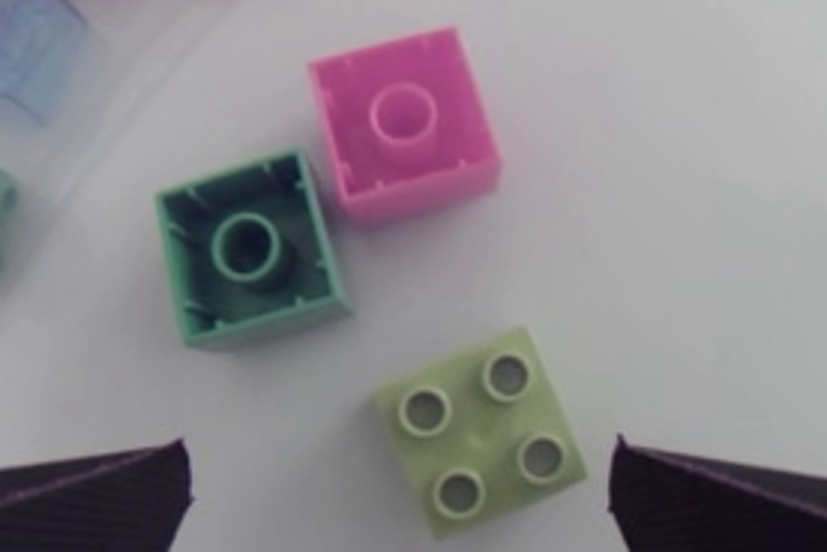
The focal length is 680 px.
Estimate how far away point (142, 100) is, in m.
0.157
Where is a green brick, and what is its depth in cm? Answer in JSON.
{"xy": [253, 250], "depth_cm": 13.4}
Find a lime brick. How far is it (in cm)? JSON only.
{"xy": [486, 424], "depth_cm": 12.1}
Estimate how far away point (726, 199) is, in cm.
14.3
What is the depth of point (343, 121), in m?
0.133
